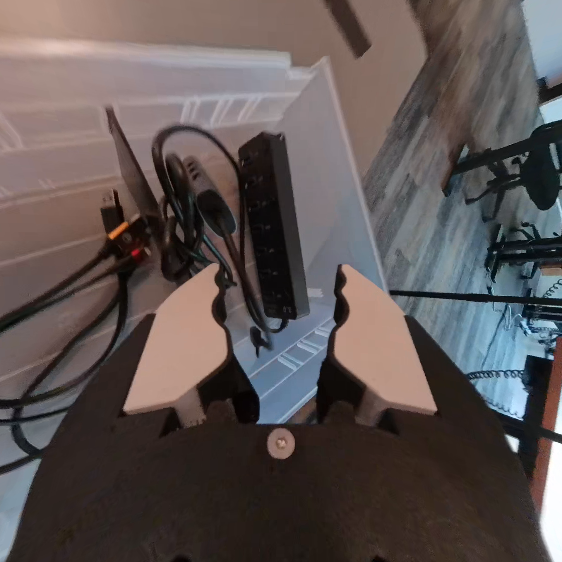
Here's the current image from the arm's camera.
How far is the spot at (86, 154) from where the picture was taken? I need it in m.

Around 0.151 m.

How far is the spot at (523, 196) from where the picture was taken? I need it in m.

Around 2.847 m.

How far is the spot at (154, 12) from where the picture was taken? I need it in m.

Around 0.198 m.

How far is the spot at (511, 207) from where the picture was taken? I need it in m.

Around 2.652 m.

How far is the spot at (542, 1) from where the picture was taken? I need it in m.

Around 2.606 m.

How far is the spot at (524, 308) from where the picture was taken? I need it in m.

Around 2.912 m.

